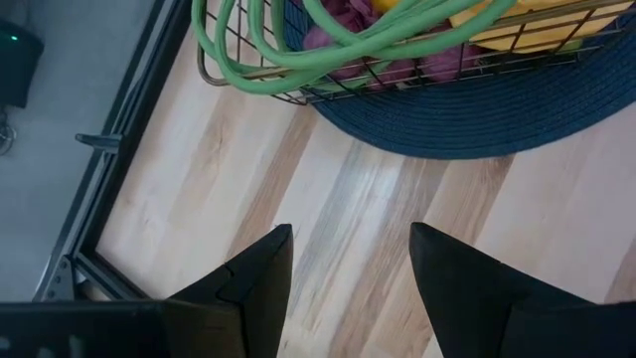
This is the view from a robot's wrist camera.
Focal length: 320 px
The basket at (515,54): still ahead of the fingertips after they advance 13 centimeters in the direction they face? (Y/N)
Y.

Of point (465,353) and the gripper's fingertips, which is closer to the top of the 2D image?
The gripper's fingertips.

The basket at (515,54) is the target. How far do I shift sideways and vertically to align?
Right 13.7 centimeters and up 6.4 centimeters.

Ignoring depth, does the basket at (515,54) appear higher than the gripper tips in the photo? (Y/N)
Y.

